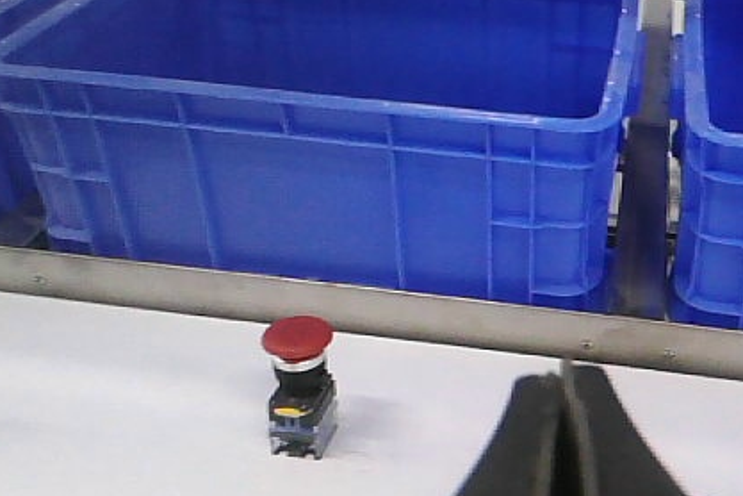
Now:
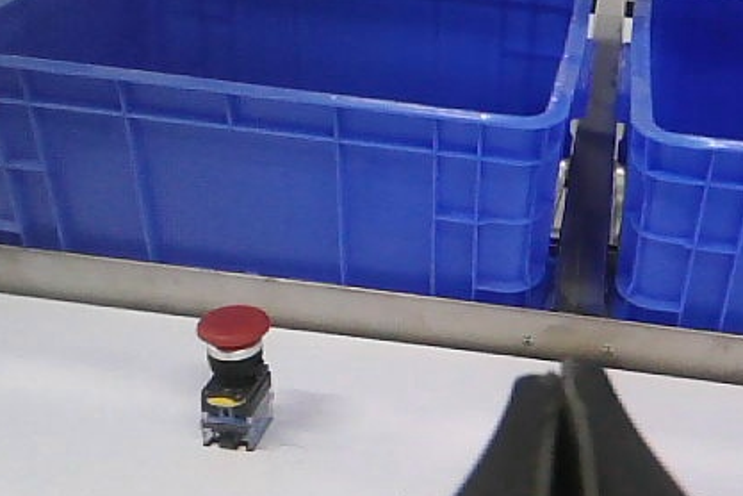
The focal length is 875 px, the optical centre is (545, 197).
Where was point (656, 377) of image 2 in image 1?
[715, 380]
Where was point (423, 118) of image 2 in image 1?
[475, 123]
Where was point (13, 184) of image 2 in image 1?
[80, 195]
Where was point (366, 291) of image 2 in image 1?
[424, 296]
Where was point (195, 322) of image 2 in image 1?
[259, 329]
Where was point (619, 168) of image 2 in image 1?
[673, 160]
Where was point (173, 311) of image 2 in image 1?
[239, 317]
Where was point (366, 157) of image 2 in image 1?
[421, 164]
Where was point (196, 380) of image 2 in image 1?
[263, 390]
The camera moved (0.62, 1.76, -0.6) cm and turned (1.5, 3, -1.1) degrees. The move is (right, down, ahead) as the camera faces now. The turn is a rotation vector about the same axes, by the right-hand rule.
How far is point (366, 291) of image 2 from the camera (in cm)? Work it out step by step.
Match in image 1: (424, 296)
Lens distortion: small
Corrected for the turn = (424, 296) rotated by (-1.5, -3, 1.1) degrees = (374, 317)
Shift in y = 317 - 291 = 26 px
Pixels from centre = 317 - 197 = 120 px
Depth = (focal length * move down - pixels from centre * move ahead) / shift = (875 * 1.76 - 120 * (-0.6)) / 26 = (1540 - (-72)) / 26 = 1612 / 26 = 62.0 cm
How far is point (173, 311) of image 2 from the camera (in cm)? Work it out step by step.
Match in image 1: (239, 317)
Lens distortion: small
Corrected for the turn = (239, 317) rotated by (-1.5, -3, 1.1) degrees = (183, 337)
Shift in y = 337 - 311 = 26 px
Pixels from centre = 337 - 197 = 140 px
Depth = (focal length * move down - pixels from centre * move ahead) / shift = (875 * 1.76 - 140 * (-0.6)) / 26 = (1540 - (-84)) / 26 = 1624 / 26 = 62.5 cm
